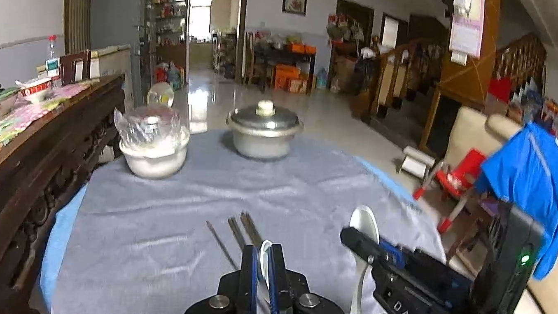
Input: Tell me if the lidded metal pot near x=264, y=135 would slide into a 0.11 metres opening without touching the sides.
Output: no
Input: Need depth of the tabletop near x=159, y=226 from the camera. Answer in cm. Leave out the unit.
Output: 45.0
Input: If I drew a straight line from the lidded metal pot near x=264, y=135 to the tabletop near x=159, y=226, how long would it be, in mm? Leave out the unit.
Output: 334
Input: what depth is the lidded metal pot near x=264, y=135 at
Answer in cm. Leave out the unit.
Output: 62.2
